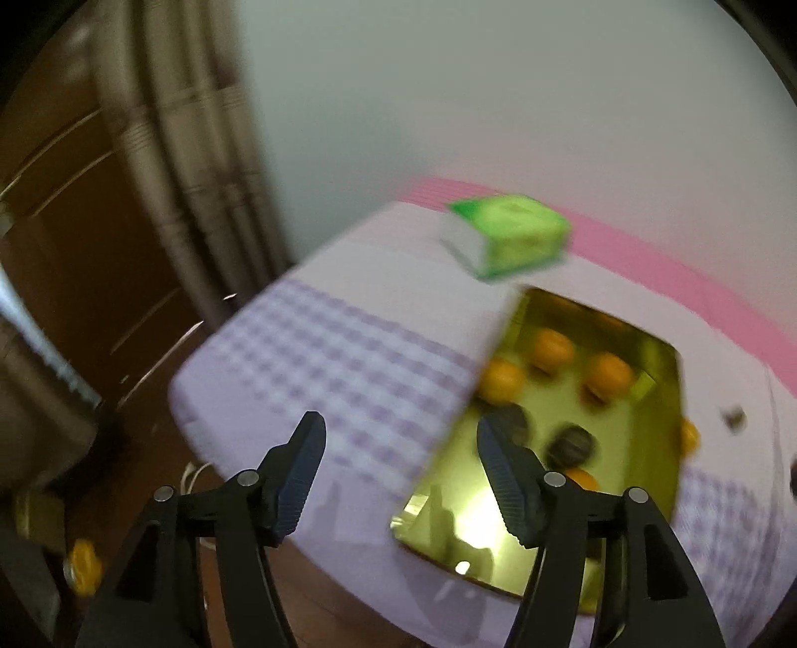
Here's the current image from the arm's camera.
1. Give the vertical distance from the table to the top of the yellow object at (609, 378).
It reaches 34 millimeters.
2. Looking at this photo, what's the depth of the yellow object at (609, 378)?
Around 210 millimeters.
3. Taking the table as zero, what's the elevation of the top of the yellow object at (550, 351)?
Its top is 31 millimeters up.
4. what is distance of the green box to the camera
I'd say 300 millimeters.
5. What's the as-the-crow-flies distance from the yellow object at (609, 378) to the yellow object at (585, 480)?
About 95 millimeters apart.
